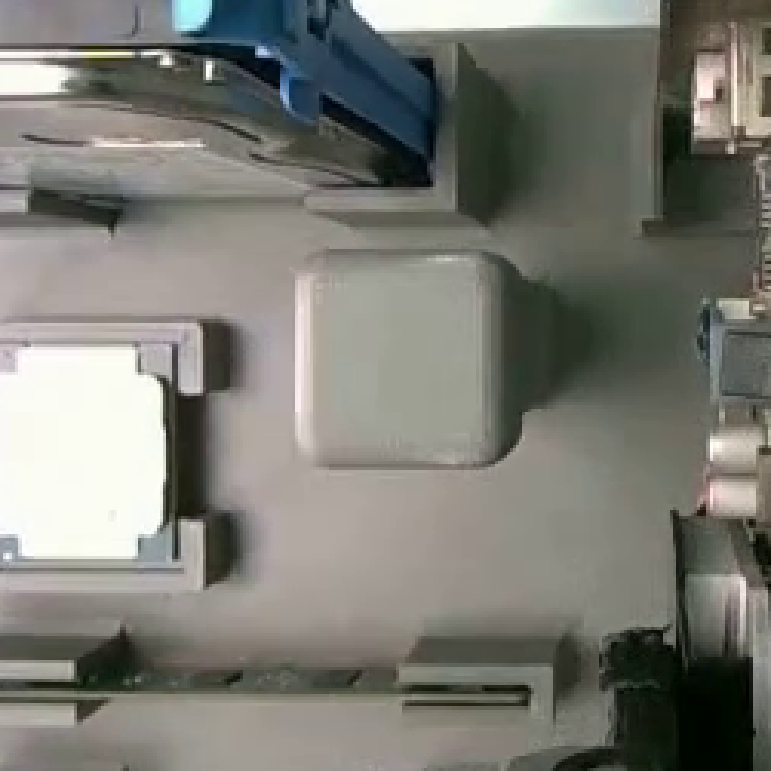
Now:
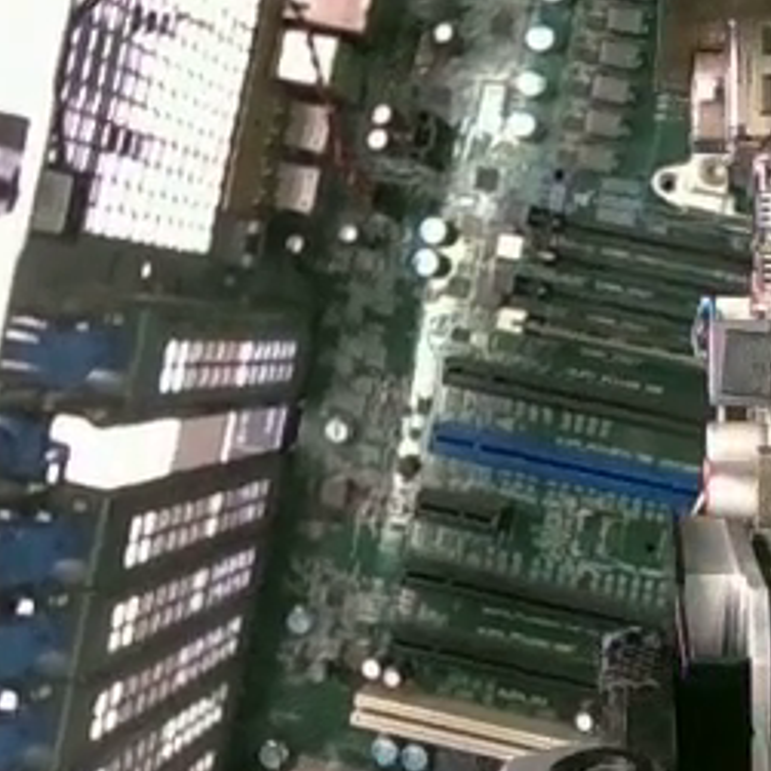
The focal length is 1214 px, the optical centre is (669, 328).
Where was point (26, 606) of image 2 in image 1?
out of view
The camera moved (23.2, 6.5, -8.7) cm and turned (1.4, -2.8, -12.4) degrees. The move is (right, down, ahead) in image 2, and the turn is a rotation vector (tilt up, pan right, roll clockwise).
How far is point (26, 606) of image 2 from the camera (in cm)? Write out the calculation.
Match in image 1: out of view, so can't triangulate
Depth by eye ≈ 25.3 cm
